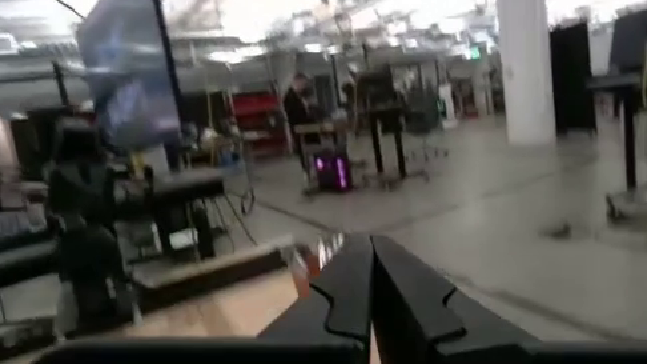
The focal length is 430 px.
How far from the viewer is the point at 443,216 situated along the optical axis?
378.2 cm

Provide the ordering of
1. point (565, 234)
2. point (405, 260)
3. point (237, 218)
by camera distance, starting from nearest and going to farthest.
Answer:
point (405, 260) < point (565, 234) < point (237, 218)

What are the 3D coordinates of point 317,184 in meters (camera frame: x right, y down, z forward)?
(-0.074, 0.032, 5.574)

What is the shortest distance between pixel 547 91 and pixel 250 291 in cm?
628.8

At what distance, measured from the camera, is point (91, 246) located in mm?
677

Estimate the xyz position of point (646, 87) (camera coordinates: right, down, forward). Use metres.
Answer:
(2.053, -0.601, 2.689)

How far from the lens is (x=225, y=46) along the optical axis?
5.707 meters

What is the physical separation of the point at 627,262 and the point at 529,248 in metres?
0.555

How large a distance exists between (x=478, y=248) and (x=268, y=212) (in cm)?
252.7

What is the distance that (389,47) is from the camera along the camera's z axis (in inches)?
238.75

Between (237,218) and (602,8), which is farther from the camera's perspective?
(602,8)

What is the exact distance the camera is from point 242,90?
5885mm

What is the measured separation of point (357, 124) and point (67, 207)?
510.7 cm

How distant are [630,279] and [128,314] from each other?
253.1 cm

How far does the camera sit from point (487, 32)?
6.209 meters

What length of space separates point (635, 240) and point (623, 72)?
46.32 inches

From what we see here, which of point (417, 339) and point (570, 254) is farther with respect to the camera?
point (570, 254)

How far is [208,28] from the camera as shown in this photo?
18.373 ft

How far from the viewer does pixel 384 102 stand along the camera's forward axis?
5.324 m

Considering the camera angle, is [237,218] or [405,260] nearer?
[405,260]

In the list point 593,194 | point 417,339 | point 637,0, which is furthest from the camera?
point 637,0

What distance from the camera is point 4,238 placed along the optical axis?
1.030m

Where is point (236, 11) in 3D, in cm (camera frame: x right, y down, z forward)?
(-113.7, -222.7, 562.9)
